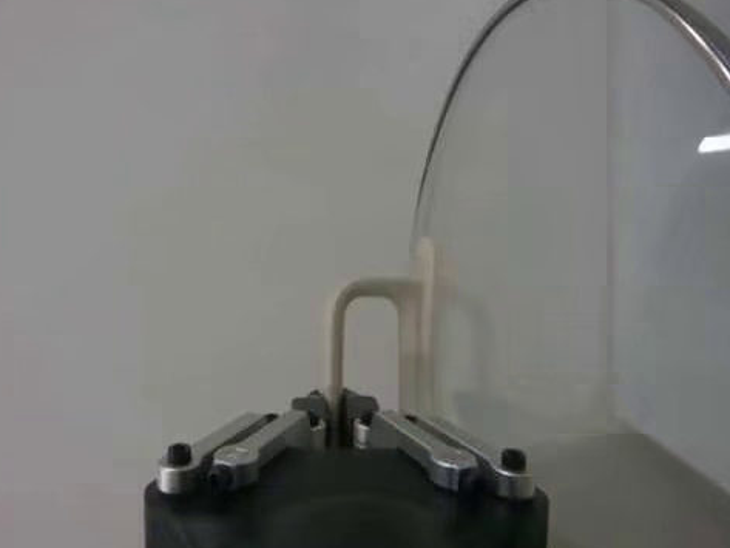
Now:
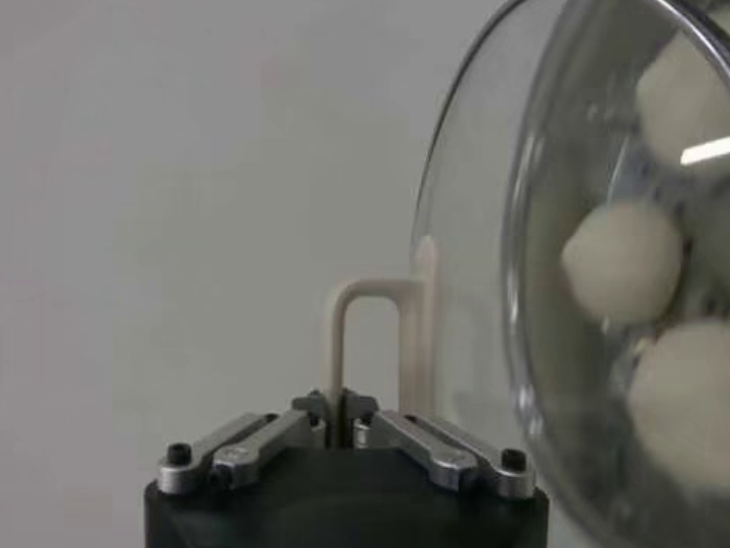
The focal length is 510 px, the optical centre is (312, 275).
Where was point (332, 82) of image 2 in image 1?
out of view
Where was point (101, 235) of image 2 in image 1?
out of view
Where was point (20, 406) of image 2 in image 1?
[55, 114]
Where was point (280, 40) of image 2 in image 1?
out of view
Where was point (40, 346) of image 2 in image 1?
[60, 60]
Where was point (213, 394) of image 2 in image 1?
[214, 75]
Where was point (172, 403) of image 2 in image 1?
[180, 89]
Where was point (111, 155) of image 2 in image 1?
out of view
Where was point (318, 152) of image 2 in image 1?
out of view
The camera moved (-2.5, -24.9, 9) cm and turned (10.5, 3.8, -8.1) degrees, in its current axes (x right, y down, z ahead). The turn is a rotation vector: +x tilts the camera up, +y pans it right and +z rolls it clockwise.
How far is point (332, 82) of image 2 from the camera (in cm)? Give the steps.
In image 1: out of view, so can't triangulate
Depth ≈ 53.4 cm
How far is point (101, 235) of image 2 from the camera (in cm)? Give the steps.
In image 1: out of view, so can't triangulate
Depth ≈ 51.4 cm
